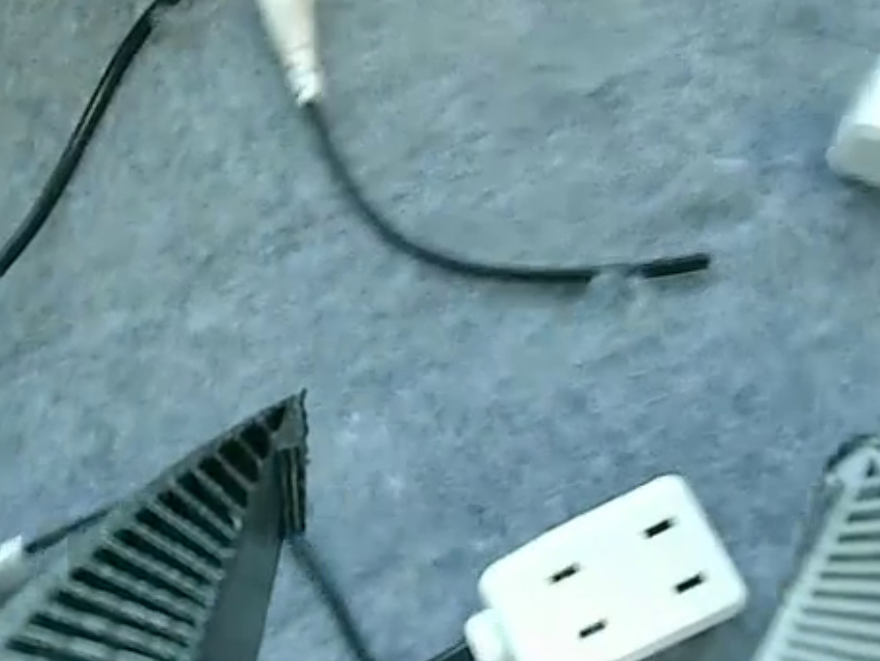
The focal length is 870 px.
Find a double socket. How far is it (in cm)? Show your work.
Position in the image: (615, 581)
Opposite edges: (476, 656), (717, 535)
Size in the image = √((717 − 476)² + (656 − 535)²) = 270 px
Actual size ≈ 5.9 cm
Distance from the camera = focal length × actual size ÷ size in the image = 870 × 5.9 ÷ 270 = 19.0 cm
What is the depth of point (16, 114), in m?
0.334
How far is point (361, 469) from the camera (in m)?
0.241
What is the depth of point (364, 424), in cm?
24.4
